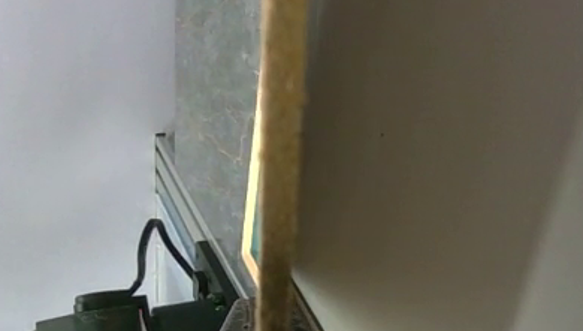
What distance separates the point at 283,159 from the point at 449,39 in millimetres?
192

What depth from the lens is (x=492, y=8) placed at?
0.743 ft

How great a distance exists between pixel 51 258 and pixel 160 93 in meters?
0.248

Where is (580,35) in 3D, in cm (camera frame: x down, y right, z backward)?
(-3.7, 8.3, -19.2)

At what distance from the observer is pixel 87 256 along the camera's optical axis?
80.6 centimetres

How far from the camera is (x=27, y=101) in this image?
0.699 m

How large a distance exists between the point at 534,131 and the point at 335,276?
17.2cm

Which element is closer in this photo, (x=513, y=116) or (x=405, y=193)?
(x=513, y=116)

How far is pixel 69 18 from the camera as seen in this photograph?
680 mm

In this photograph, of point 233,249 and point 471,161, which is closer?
point 471,161

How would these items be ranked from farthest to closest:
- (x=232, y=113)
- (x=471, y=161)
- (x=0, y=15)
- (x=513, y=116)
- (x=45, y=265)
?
(x=45, y=265), (x=0, y=15), (x=232, y=113), (x=471, y=161), (x=513, y=116)

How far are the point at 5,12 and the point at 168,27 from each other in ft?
0.540

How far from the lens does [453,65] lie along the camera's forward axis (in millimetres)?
248

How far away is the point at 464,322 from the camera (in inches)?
9.88

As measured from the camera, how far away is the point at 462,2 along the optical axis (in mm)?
241

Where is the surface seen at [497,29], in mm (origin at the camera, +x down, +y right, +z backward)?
(-45, 69, -225)

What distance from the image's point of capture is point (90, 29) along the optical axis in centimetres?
69.3

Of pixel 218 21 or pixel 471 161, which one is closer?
pixel 471 161

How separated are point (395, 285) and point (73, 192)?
55.7 centimetres

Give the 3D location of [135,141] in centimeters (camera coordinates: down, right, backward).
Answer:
(-2.7, -18.4, -76.6)

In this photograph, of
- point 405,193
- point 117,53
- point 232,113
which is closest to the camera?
point 405,193

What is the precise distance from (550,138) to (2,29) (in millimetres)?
602

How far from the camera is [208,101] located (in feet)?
1.827
